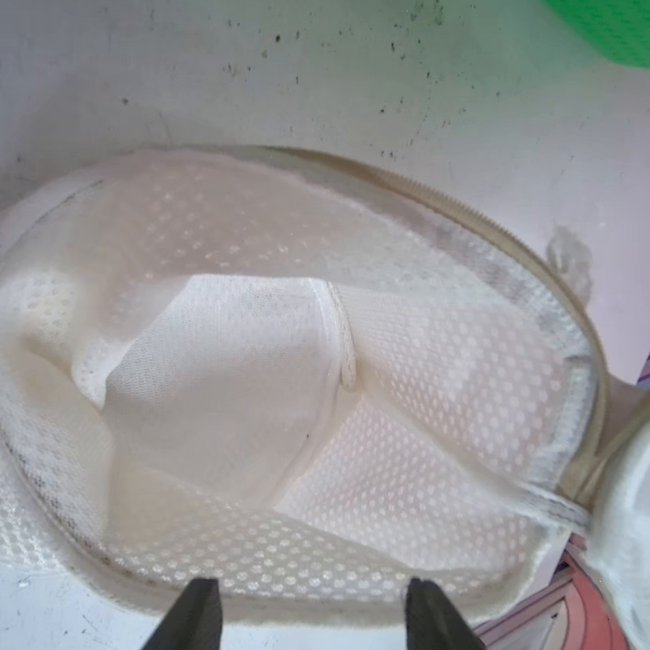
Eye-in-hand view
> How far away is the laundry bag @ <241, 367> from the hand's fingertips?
113 mm
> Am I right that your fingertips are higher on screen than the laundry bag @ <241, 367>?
no
